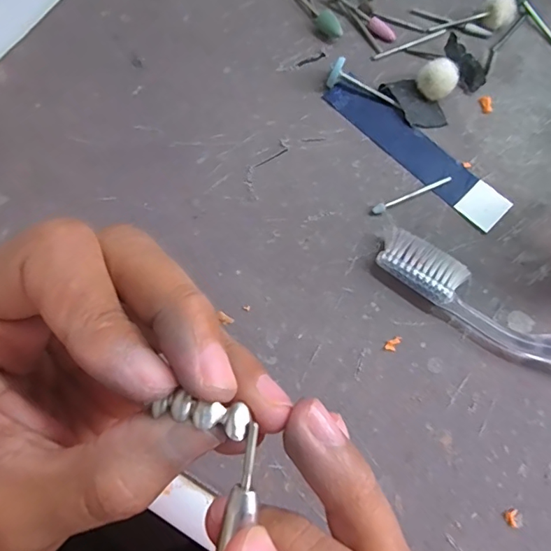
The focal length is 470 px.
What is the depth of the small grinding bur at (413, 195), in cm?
21.8
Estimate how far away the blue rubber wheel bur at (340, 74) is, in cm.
23.1
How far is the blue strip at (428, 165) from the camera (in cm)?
22.5
